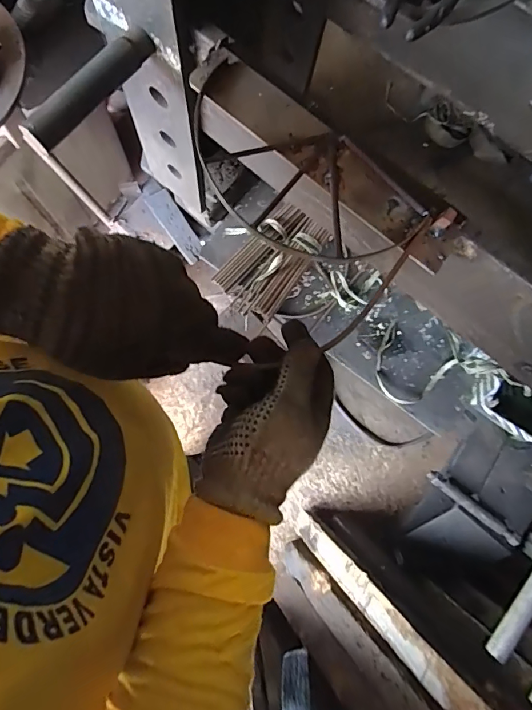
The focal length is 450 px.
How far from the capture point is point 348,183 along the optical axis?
14.84 inches

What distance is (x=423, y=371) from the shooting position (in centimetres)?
95.5

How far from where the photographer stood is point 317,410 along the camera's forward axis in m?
0.350

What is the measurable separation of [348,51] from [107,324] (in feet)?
4.913

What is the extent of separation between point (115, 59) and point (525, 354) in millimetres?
528

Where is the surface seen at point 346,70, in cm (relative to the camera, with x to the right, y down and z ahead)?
(26.7, -95.0, 139.5)

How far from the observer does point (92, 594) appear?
261 mm

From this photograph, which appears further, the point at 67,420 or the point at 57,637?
the point at 67,420

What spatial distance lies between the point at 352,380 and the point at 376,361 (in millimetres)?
397

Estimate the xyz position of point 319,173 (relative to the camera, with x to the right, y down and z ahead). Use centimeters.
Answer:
(4.6, -15.9, 37.4)

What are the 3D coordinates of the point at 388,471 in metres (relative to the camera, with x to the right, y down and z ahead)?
(0.337, 0.313, 1.321)

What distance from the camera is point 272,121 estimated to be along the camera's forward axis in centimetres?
37.6

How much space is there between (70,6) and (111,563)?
2.282 feet

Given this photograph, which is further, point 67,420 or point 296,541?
point 296,541

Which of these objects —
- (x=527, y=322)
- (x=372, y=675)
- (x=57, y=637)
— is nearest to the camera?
(x=57, y=637)

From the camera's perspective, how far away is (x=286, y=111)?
0.377 metres

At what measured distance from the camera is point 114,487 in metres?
0.305

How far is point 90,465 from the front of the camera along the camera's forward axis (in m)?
0.287

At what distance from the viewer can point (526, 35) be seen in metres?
0.468

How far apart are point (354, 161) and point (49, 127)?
11.57 inches

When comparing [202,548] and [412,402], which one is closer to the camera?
[202,548]

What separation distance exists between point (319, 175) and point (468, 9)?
22.4cm

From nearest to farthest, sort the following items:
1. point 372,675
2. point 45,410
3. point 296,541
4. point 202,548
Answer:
point 45,410
point 202,548
point 372,675
point 296,541
